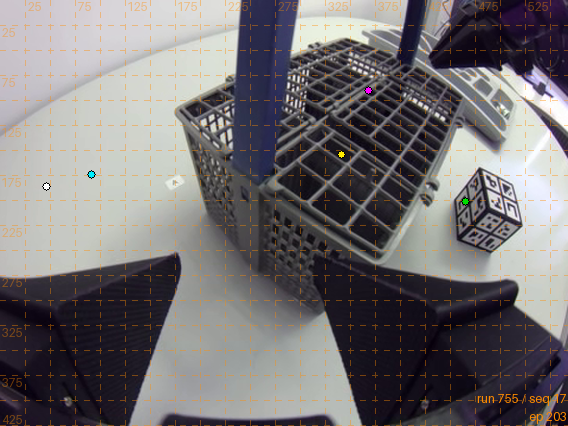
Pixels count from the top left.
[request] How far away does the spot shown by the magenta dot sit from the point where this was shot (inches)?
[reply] about 7.1 inches
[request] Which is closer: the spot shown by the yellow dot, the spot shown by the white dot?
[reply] the spot shown by the yellow dot
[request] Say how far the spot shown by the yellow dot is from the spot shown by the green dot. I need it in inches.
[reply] about 8.4 inches
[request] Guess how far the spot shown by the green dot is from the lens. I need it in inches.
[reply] about 10.1 inches
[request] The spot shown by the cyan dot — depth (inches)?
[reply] about 10.3 inches
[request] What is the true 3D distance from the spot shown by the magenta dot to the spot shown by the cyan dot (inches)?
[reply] about 12.3 inches
